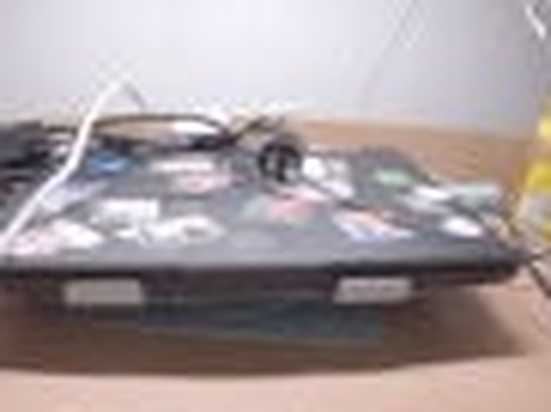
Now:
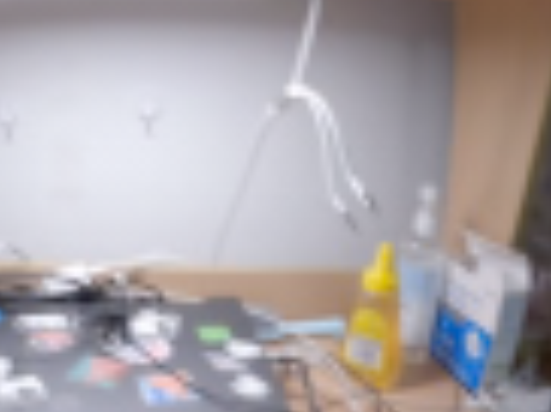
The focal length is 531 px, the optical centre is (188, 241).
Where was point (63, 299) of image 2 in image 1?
[201, 145]
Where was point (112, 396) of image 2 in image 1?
[308, 234]
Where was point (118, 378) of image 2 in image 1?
[306, 215]
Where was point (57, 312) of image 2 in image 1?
[196, 158]
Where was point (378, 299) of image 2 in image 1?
out of view
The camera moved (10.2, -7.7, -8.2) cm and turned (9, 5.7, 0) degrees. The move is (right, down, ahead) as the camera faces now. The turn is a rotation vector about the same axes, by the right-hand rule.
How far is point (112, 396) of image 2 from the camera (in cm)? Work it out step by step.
In image 1: (308, 234)
Lens distortion: too large to triangulate
Depth: about 40.6 cm
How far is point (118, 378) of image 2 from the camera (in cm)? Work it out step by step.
In image 1: (306, 215)
Lens distortion: small
With the camera's turn undone = (306, 215) rotated by (-9, -5.7, 0) degrees = (252, 298)
Parallax in x = 252 - 118 = 134 px
Pixels from centre = 252 - 188 = 64 px
Depth = (focal length * move right - pixels from centre * move ahead) / parallax = (531 * 10.2 - 64 * (-8.2)) / 134 = (5416.2 - (-524.8)) / 134 = 5941 / 134 = 44.3 cm
